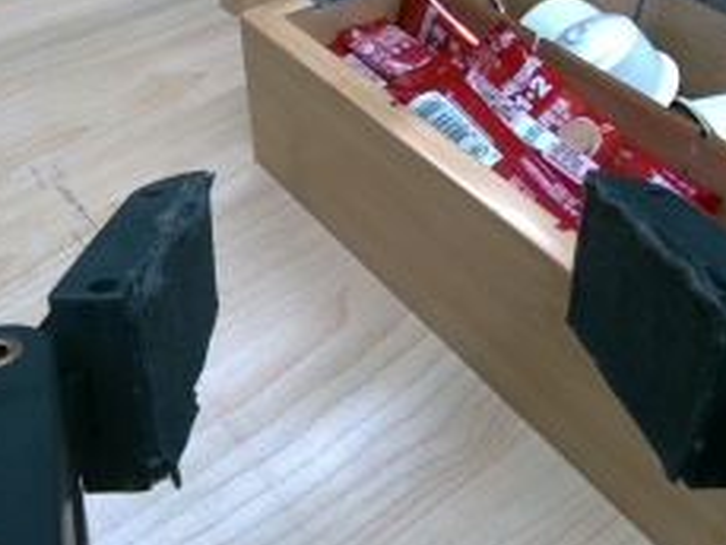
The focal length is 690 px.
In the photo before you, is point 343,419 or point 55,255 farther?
point 55,255

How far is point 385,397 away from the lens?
235mm

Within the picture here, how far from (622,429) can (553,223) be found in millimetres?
60

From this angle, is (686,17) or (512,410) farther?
(686,17)

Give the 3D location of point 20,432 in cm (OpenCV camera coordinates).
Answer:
(-3.0, 1.4, 6.0)

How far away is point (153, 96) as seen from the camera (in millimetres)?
339

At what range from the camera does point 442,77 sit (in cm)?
22.6

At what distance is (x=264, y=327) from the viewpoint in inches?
9.91

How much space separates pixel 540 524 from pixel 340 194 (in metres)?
0.131

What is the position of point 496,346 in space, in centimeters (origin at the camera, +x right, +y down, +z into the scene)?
(4.3, 2.4, 22.4)

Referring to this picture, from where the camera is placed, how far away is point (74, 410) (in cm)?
7.4

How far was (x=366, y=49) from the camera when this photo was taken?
0.271 metres

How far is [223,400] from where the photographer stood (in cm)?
23.2

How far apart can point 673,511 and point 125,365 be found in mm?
170

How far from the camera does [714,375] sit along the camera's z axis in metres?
0.074

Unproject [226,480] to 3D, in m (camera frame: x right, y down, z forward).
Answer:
(-0.042, 0.064, 0.215)

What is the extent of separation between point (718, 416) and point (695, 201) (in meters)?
0.165

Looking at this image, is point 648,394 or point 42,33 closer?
point 648,394

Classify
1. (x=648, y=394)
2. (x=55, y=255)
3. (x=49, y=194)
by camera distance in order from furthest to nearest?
(x=49, y=194), (x=55, y=255), (x=648, y=394)

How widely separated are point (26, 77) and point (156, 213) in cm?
30.8

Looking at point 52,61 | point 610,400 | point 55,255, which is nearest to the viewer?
point 610,400

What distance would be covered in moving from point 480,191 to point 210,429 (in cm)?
11.5

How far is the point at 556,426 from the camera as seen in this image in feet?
0.713
